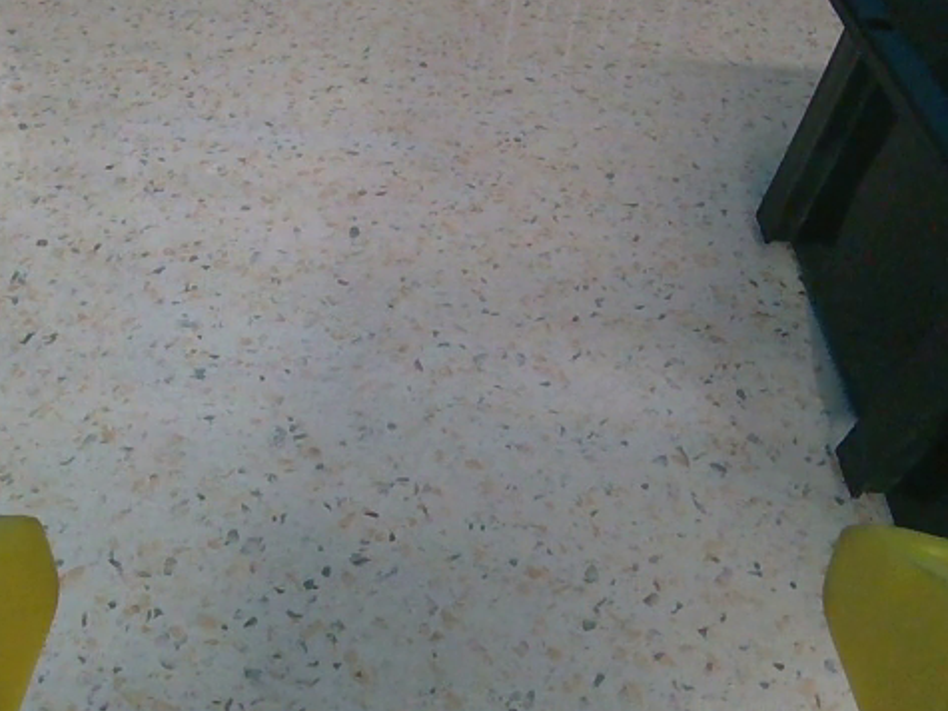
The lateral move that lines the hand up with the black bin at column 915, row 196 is 115 mm right.
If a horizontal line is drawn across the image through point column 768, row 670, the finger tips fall above it.
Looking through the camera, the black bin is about 186 mm away.
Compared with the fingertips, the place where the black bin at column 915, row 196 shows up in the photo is higher.
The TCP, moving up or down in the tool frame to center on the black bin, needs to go 6 mm up.
